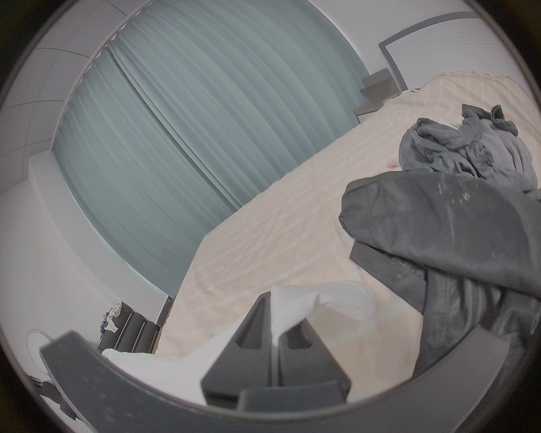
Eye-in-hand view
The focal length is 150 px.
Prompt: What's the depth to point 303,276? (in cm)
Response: 25.7 cm

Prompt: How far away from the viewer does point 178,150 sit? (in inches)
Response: 38.8 in

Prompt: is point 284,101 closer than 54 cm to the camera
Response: No

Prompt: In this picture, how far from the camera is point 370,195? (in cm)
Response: 20.1 cm

